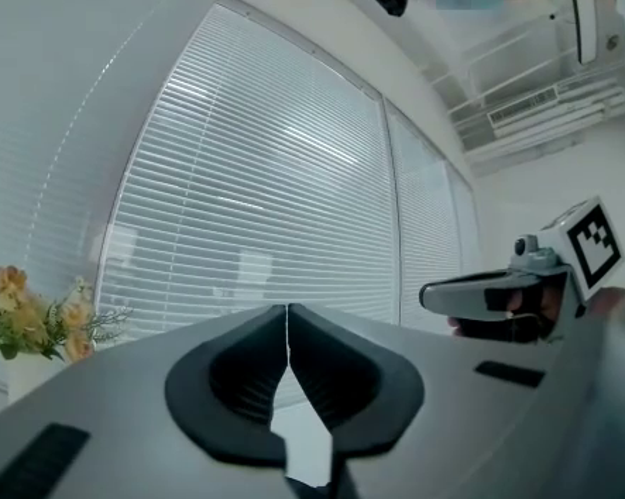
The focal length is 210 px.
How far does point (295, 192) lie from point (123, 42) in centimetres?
72.7

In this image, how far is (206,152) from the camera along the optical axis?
0.484 m

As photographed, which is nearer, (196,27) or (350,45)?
(196,27)

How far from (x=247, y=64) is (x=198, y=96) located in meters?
0.267

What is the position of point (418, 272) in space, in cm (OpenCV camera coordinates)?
(55.5, 13.3, 109.0)

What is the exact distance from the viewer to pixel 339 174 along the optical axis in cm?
80.5

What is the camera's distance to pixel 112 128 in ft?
1.058

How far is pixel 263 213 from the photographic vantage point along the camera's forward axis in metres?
0.591

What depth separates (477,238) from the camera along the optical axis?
226.1 cm

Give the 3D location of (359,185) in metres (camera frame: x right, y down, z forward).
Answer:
(0.203, -0.269, 0.874)

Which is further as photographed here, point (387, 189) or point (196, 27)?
point (387, 189)

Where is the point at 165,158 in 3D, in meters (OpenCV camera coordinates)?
(-0.360, -0.214, 0.417)

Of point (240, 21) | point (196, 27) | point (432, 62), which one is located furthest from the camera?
point (432, 62)

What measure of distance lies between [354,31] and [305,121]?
112.9cm

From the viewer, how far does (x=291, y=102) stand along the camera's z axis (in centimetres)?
67.8

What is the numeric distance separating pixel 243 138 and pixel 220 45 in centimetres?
39.2

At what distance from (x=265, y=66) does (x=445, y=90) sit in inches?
104.37

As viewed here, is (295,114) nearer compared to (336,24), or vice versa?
(295,114)

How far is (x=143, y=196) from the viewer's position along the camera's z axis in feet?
1.270

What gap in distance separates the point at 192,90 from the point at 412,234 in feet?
3.755

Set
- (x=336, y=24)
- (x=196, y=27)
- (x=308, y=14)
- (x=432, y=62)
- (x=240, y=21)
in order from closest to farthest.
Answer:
(x=196, y=27) < (x=240, y=21) < (x=308, y=14) < (x=336, y=24) < (x=432, y=62)

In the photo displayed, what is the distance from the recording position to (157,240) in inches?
16.17

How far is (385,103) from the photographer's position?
43.35 inches
